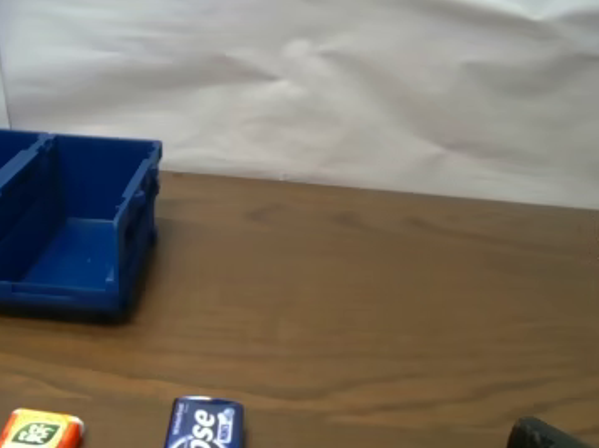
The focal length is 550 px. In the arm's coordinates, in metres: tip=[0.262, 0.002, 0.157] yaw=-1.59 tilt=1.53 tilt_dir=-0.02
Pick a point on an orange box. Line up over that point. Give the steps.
Orange box: at (42, 435)
Where the gripper would land: below the image
Error right in the image ≈ -0.098 m
Error up in the image ≈ 0.119 m
Image right, in the arm's axes = (cos(yaw), sin(yaw)) = (cos(-1.59), sin(-1.59)) = (-0.019, -1.000)
Image up, in the arm's axes = (-sin(yaw), cos(yaw)) = (1.000, -0.019)
Move = error right × image right + error up × image up = -0.098 × (-0.019, -1.000) + 0.119 × (1.000, -0.019) = (0.121, 0.096) m
New position = tip + move = (0.262, 0.002) + (0.121, 0.096) = (0.383, 0.098) m
Length of the move = √(0.121² + 0.096²) = 0.154 m
Lined up before the move (within 0.02 m)? 0.154 ≥ 0.02, so no
